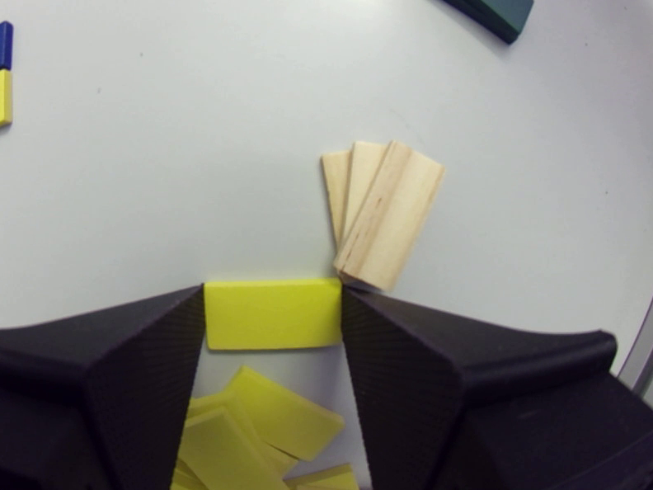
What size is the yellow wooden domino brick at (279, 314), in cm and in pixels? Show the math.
Actual span ≈ 4.2 cm
Opposite edges: (205, 317), (339, 312)
Apparent span = √((339 - 205)² + (317 - 312)²) = 134 px
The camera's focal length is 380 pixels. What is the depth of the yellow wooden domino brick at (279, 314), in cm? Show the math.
Distance = focal length · actual span / apparent span = 380 · 4.2 / 134 = 11.9 cm
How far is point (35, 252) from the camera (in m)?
0.115
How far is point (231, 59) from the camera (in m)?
0.114
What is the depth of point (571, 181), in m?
0.113
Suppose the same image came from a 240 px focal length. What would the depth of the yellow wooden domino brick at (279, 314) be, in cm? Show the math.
Distance = focal length · actual span / apparent span = 240 · 4.2 / 134 = 7.5 cm
